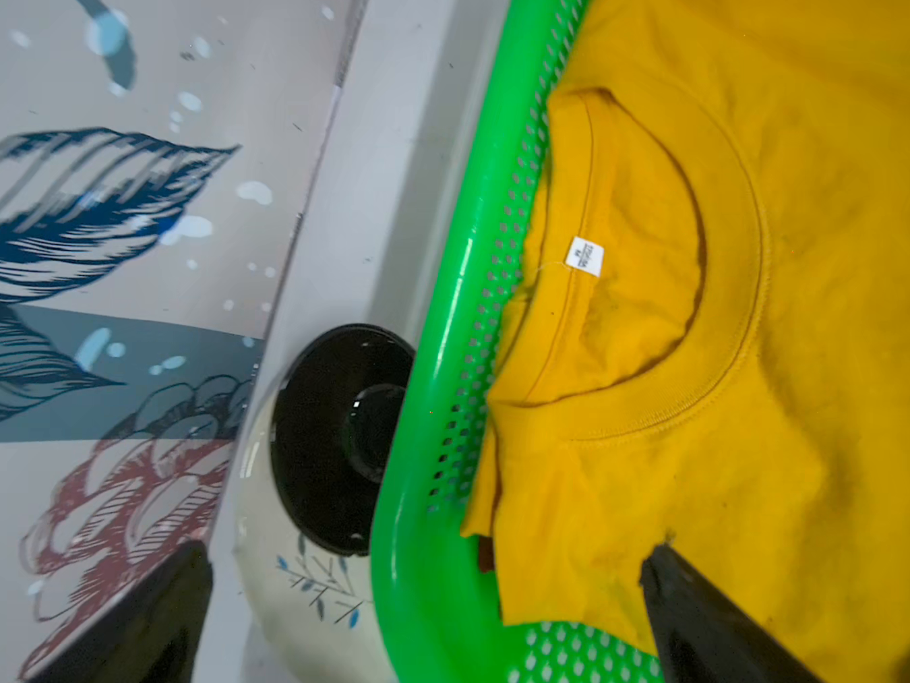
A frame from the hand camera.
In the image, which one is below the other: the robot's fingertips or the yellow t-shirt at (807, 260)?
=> the robot's fingertips
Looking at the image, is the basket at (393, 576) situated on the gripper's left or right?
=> left
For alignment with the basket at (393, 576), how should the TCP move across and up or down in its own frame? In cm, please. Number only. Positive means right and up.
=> -1.6, -9.1
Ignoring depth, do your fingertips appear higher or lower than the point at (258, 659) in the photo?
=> higher
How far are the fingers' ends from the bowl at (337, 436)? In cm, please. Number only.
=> 19.8
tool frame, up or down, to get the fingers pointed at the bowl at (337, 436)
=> down
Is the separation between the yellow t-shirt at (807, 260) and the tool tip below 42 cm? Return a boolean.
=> true
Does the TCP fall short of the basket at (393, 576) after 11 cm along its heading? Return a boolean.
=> false
